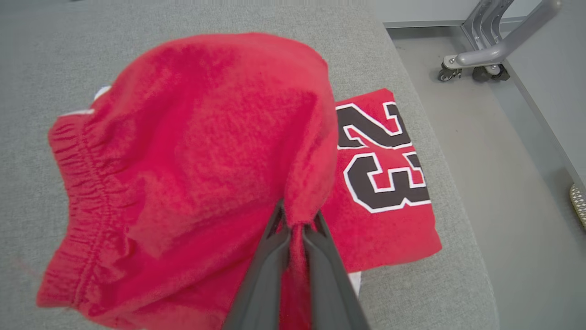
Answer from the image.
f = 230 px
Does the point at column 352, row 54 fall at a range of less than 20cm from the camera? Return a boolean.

false

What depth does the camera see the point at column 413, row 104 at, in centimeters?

Depth: 22.3cm.

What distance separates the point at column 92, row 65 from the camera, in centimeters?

21.6cm or so.

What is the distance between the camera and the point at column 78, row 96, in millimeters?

Depth: 201mm.

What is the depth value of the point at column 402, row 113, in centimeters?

Maybe 21.8cm.

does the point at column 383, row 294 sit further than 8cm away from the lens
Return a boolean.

true

